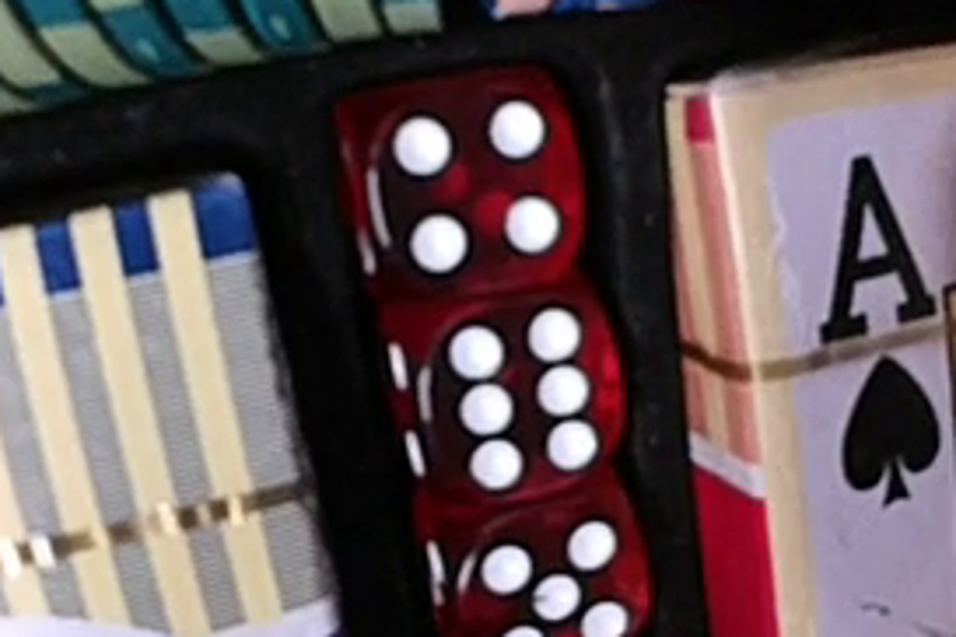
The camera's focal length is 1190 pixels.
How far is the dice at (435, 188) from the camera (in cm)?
8.5
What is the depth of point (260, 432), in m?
0.077
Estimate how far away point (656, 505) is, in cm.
9.7
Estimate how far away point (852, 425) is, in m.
0.089
